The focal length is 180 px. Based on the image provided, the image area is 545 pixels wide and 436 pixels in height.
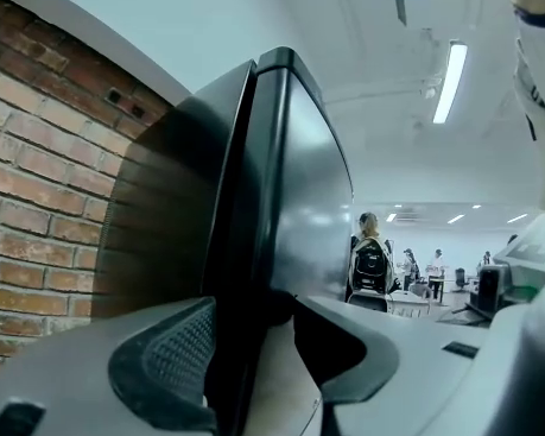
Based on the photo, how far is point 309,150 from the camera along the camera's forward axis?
0.14 metres

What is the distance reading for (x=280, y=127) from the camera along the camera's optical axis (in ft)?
0.38

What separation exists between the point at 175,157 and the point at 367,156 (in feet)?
11.47

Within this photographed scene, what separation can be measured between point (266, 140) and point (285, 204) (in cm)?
4.5

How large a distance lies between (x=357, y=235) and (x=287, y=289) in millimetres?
1544

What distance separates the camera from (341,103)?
186.9 cm

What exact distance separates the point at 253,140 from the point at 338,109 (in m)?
2.50

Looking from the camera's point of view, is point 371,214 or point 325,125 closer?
point 325,125

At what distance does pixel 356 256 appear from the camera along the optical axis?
1.37 m

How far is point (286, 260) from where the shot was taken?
11.9cm

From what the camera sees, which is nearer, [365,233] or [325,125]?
[325,125]

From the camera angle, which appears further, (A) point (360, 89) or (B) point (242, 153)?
(A) point (360, 89)

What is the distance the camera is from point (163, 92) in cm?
36.7

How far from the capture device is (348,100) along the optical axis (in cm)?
179.6

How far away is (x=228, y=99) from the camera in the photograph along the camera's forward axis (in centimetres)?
13.1

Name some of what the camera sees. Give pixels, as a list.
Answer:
- red brick wall (2, 197)

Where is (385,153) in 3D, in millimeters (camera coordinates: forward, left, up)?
(2785, -1978, 1082)

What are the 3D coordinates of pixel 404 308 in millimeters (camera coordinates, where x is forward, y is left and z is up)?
(1579, -1384, -944)
